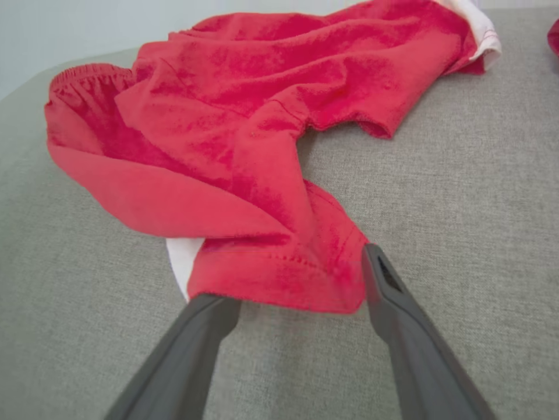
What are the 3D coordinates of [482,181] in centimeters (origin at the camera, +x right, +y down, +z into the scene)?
(10.8, -1.5, 14.3)

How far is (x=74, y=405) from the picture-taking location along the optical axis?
0.150 m

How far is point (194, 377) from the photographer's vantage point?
6.5cm

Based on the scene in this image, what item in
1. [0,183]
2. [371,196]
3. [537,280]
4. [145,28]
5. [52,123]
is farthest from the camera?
[145,28]

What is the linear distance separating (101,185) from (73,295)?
0.256 feet

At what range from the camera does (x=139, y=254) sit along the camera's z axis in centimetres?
18.7

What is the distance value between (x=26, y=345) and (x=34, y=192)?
13.9 centimetres

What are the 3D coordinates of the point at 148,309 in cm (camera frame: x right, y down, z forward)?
(-7.3, 5.6, 16.4)

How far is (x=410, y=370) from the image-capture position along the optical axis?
6.0 cm

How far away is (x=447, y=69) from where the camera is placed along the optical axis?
7.53 inches

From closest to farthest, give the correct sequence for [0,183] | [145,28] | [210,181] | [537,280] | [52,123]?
[537,280]
[210,181]
[52,123]
[0,183]
[145,28]

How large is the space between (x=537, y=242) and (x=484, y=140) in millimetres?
67

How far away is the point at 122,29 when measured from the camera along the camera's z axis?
677 millimetres

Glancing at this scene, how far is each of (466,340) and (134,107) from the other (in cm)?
24.4

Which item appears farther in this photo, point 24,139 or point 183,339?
point 24,139

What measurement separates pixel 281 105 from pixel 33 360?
0.698 feet

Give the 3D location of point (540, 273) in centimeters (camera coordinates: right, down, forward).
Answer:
(11.5, 2.7, 11.2)

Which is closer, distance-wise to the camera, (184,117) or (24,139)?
(184,117)

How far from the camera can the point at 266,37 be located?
0.784ft

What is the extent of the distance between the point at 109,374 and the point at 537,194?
24.0 centimetres

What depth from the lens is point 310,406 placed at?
11.4 centimetres

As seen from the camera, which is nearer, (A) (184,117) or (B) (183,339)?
(B) (183,339)

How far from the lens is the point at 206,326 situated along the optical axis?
75mm
